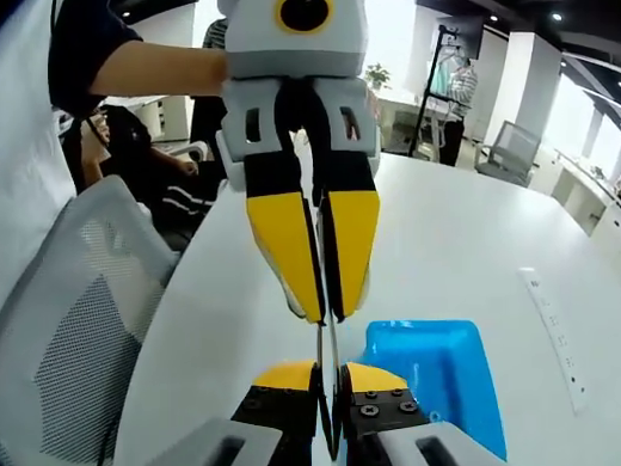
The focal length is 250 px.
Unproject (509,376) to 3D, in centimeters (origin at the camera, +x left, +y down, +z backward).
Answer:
(-24.2, 17.5, -19.9)

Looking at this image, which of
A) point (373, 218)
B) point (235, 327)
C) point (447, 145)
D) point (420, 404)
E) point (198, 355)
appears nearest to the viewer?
point (373, 218)

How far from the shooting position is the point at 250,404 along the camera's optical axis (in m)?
0.067

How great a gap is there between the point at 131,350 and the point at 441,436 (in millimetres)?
329

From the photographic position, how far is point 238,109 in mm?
112

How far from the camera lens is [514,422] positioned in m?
0.152

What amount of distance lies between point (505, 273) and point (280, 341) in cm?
38.7

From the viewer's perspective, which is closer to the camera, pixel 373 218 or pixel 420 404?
pixel 373 218

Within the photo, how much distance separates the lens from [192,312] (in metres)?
0.268

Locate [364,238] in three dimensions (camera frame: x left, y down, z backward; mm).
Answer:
(-20, 2, -93)

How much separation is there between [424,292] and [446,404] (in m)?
0.156

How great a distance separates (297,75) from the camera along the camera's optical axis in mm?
124

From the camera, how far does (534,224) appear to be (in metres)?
0.486

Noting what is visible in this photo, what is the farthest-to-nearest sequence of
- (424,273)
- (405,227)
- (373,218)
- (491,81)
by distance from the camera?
(491,81) > (405,227) > (424,273) > (373,218)

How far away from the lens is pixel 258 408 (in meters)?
0.065

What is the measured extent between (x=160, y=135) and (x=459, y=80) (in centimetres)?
360.9

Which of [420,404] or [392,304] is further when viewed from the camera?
[392,304]

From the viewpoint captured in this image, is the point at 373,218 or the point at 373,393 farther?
the point at 373,218

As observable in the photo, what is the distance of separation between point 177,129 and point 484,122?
4680 mm

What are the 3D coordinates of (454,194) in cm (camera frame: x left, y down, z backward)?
(-34.9, -10.1, -54.2)

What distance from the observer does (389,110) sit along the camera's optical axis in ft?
8.503

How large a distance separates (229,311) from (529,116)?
4449 mm

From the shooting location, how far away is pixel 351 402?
0.071m
